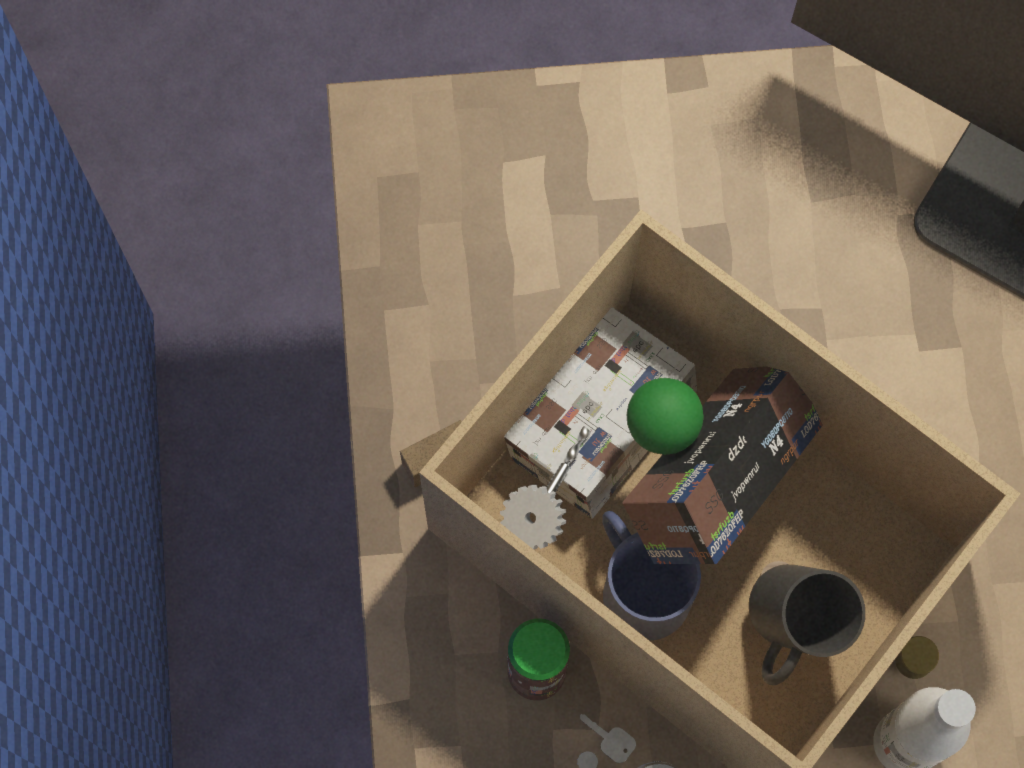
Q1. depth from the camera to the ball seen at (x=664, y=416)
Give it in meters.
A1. around 1.89 metres

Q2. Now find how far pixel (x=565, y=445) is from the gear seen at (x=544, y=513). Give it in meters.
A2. around 0.08 metres

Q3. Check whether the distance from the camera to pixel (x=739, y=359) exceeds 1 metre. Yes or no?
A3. yes

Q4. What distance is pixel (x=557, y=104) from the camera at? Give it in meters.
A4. around 2.17 metres

